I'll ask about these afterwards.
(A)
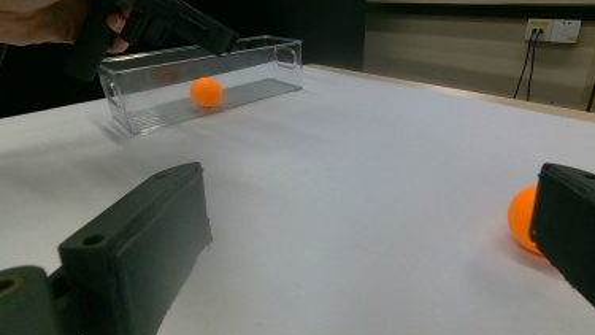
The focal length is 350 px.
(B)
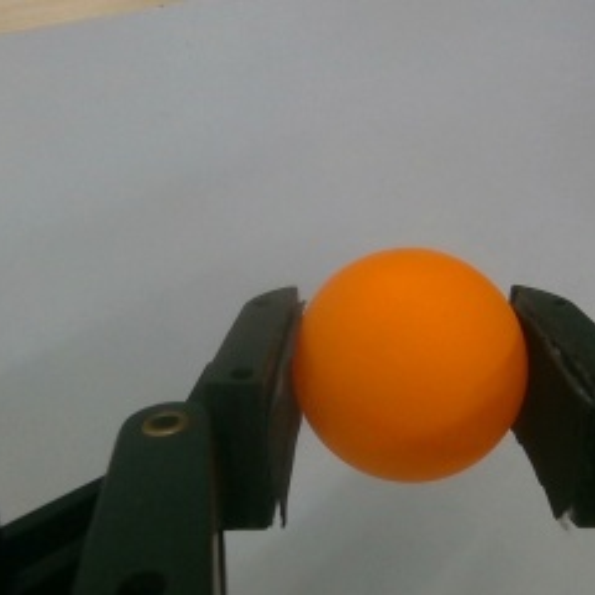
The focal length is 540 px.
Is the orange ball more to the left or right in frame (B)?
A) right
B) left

A) right

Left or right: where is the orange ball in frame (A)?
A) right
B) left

B) left

